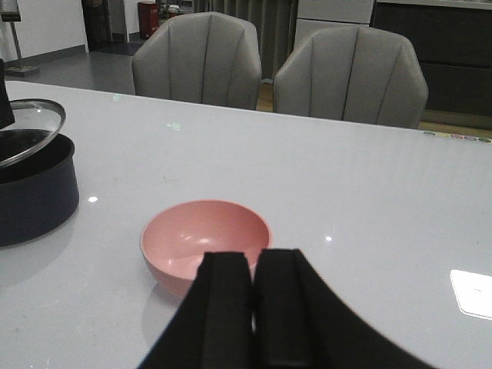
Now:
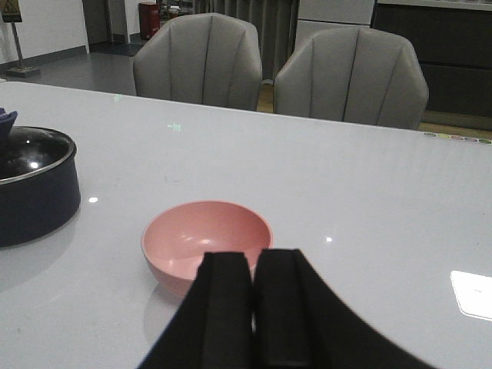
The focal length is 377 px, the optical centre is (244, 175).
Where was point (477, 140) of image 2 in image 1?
[477, 139]
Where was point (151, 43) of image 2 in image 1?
[150, 42]
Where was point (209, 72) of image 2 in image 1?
[208, 71]
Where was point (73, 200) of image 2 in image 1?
[72, 199]
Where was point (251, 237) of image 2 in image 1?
[251, 236]
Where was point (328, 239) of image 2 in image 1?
[328, 238]
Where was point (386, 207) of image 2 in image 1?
[385, 207]
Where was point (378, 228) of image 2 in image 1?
[378, 227]
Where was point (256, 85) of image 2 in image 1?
[255, 84]
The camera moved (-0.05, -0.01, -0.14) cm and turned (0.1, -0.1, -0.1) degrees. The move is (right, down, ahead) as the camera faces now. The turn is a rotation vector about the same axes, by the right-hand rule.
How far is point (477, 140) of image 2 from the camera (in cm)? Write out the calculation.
Same point in image 1: (477, 139)
Lens distortion: small
Corrected for the turn = (477, 139) rotated by (-0.1, 0.1, 0.1) degrees = (478, 140)
Disparity in x = 478 - 477 = 1 px, too small to triangulate
Depth ≈ 82.8 cm
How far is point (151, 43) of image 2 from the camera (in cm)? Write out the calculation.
Same point in image 1: (150, 42)
Lens distortion: small
Corrected for the turn = (150, 42) rotated by (-0.1, 0.1, 0.1) degrees = (151, 43)
Disparity in x = 151 - 151 = 0 px, too small to triangulate
Depth ≈ 136.7 cm
